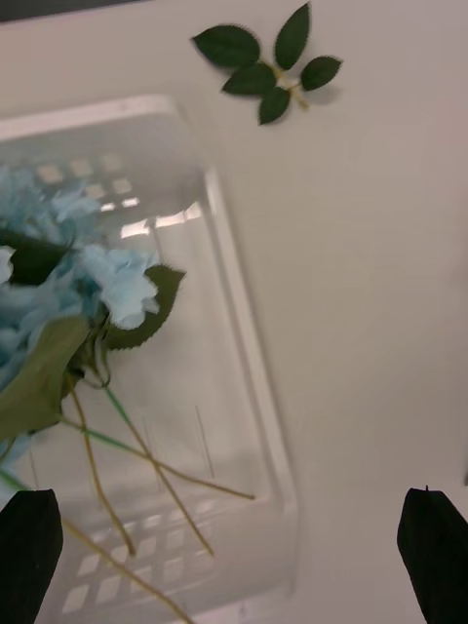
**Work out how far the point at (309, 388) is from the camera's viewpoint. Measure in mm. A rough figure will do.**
388 mm

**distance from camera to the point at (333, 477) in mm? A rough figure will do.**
384 mm

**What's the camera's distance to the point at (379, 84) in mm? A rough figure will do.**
419 mm

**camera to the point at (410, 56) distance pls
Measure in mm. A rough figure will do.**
424 mm

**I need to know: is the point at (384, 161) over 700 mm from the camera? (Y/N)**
N

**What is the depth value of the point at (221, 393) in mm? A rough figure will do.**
372 mm

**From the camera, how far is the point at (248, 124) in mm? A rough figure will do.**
403 mm

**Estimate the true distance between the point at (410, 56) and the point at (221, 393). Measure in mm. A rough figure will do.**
427 mm

